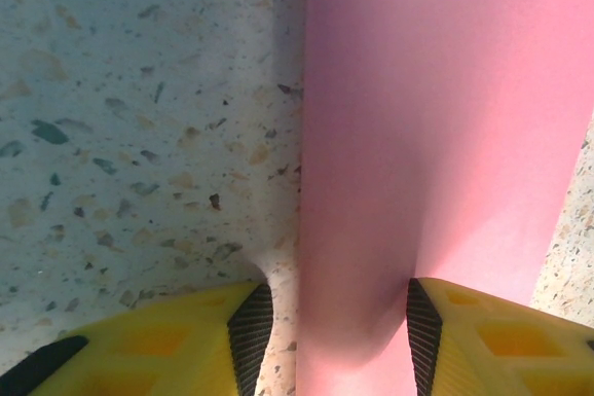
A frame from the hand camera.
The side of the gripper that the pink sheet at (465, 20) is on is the right.
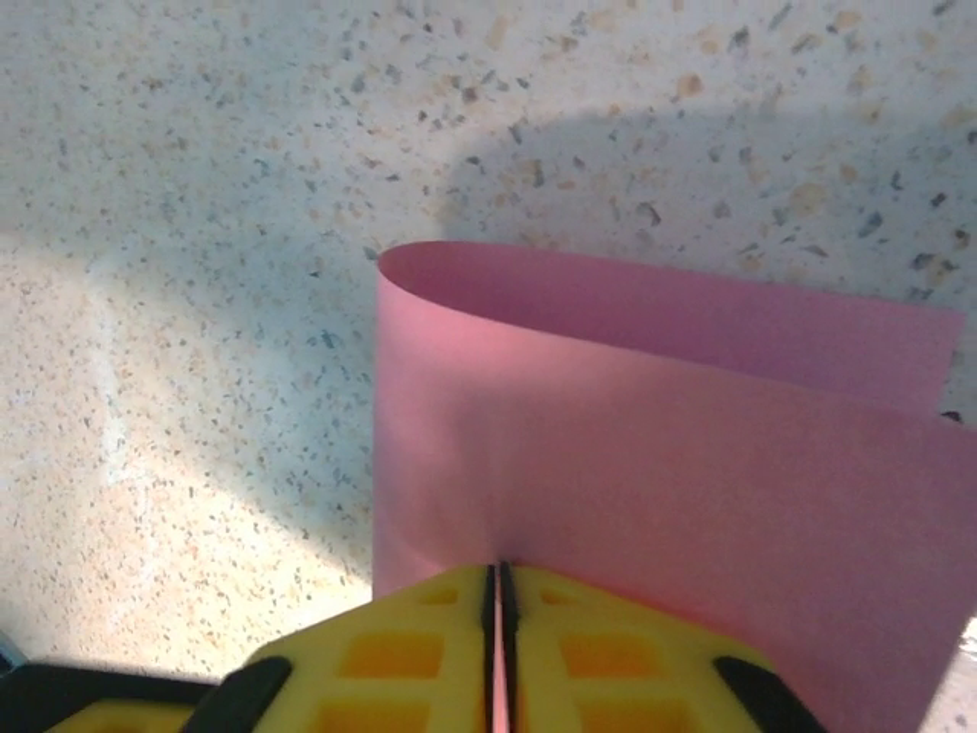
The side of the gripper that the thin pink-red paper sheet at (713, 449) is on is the right.
